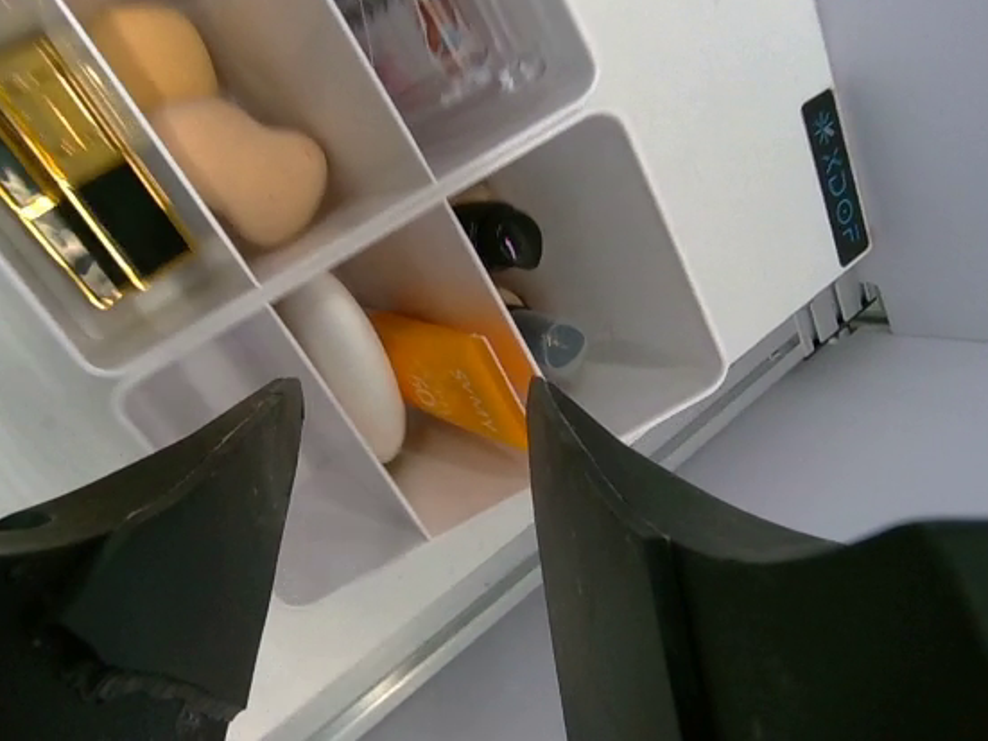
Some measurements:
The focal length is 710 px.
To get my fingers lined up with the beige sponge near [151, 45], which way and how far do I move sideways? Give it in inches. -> Something like 3.3 in left.
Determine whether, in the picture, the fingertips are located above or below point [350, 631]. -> In the picture, the fingertips are above point [350, 631].
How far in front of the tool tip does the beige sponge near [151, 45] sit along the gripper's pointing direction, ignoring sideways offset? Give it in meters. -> 0.119 m in the pointing direction.
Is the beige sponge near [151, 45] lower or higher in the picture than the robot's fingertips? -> The beige sponge near [151, 45] is higher in the picture.
